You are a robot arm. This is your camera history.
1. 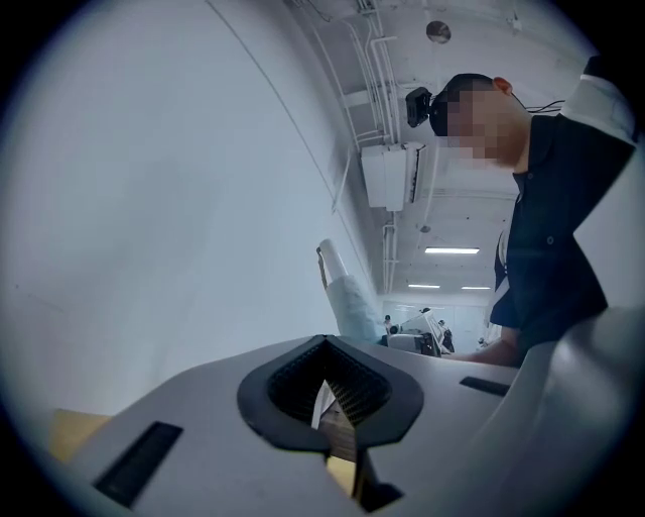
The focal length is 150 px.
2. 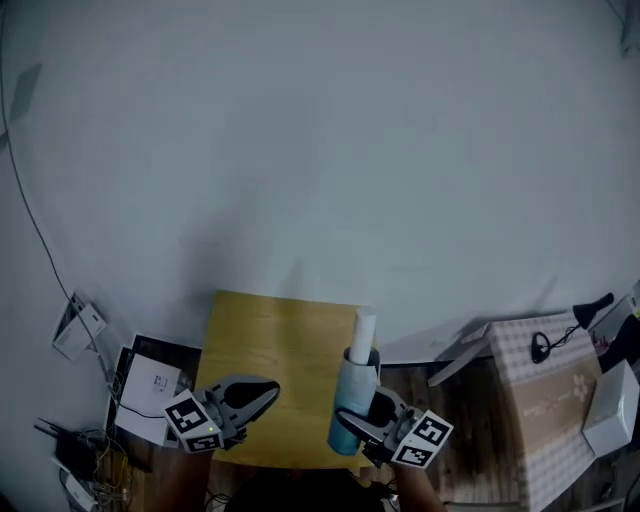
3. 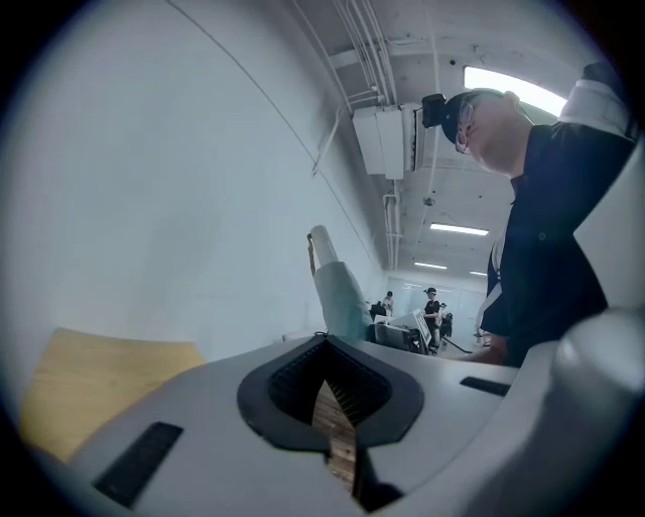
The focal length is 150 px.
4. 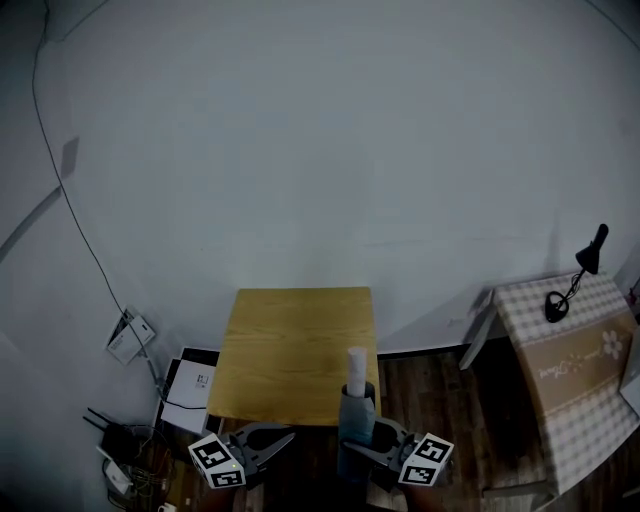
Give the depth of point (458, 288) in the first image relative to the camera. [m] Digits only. 5.27
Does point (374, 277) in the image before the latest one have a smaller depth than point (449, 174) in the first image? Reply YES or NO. NO
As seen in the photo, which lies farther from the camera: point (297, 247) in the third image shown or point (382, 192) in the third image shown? point (382, 192) in the third image shown
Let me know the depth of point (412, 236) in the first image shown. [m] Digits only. 3.95
